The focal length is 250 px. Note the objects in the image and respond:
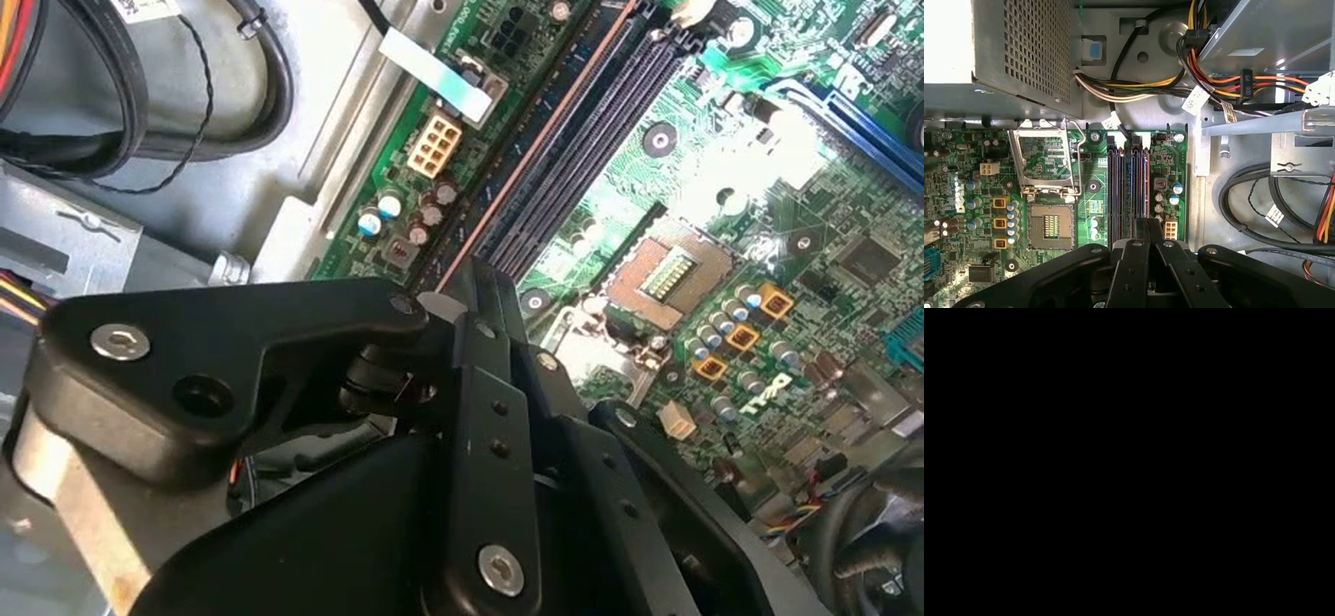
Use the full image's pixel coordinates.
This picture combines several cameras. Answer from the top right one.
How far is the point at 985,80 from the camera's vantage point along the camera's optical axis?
8.2 cm

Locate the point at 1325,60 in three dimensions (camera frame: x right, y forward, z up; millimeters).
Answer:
(134, 173, 67)

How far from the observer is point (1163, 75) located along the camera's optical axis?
224 mm

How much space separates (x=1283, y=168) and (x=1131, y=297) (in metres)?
0.15

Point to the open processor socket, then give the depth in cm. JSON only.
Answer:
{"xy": [1049, 189], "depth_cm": 21.8}

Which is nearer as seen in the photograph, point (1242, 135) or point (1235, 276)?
point (1235, 276)

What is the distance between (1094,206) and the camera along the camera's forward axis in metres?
0.23

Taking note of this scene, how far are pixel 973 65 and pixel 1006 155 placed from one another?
0.524 ft

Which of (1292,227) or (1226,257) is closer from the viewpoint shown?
(1226,257)

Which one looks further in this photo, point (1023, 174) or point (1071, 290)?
point (1023, 174)

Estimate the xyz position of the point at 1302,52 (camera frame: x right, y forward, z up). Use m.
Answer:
(0.108, 0.157, 0.066)

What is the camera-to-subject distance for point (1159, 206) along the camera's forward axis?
0.21 metres

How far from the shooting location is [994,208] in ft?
0.74

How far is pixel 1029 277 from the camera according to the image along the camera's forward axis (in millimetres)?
89

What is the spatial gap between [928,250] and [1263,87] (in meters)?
0.32

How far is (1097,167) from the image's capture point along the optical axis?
22.3 centimetres

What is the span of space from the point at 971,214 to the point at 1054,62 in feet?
0.54

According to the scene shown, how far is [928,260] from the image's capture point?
0.735 ft
